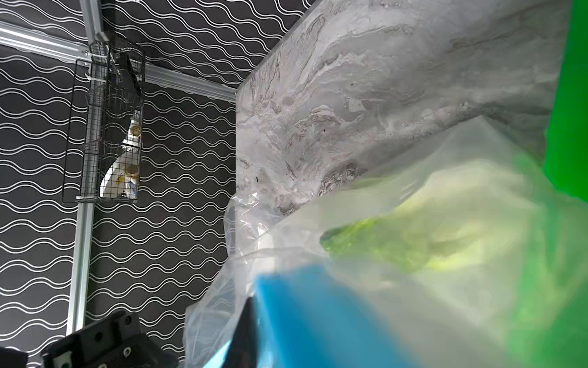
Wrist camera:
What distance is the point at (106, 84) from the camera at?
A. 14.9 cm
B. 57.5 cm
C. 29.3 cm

B. 57.5 cm

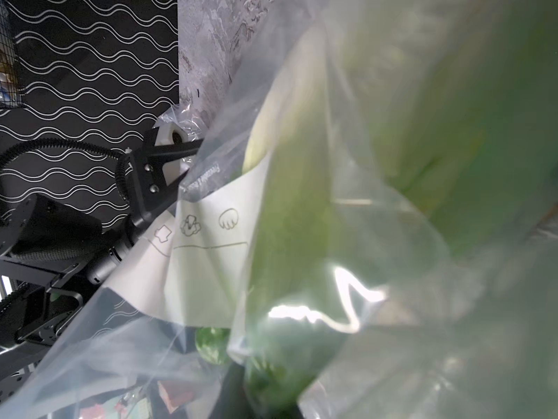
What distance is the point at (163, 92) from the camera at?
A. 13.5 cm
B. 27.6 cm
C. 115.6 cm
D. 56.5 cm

D. 56.5 cm

